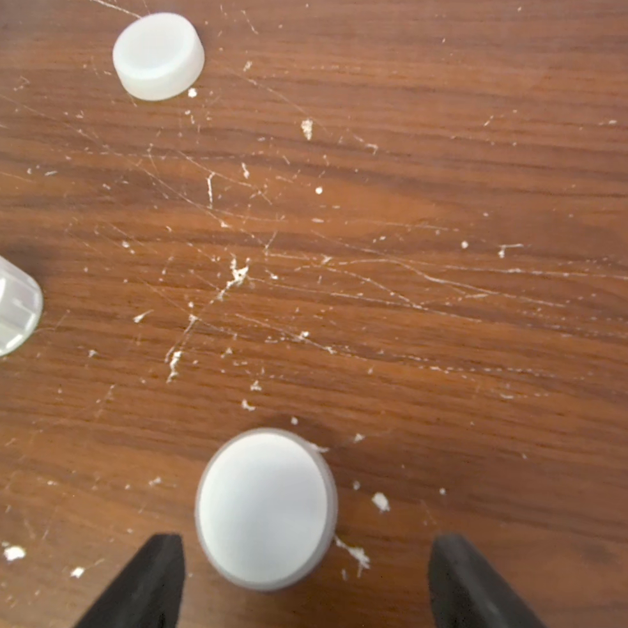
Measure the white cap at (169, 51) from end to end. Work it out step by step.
Real size ~ 4.1 cm
Opposite edges: (119, 76), (198, 37)
Size in the image = sqrt((198 - 119)**2 + (76 - 37)**2) = 88 px
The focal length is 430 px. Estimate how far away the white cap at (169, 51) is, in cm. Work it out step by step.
Distance = focal length * real size / size in the image = 430 * 4.1 / 88 = 20.0 cm
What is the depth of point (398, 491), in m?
0.13
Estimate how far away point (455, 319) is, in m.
0.15
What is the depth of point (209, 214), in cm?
17.6
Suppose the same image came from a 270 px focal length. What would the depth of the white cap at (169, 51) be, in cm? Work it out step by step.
Distance = focal length * real size / size in the image = 270 * 4.1 / 88 = 12.6 cm
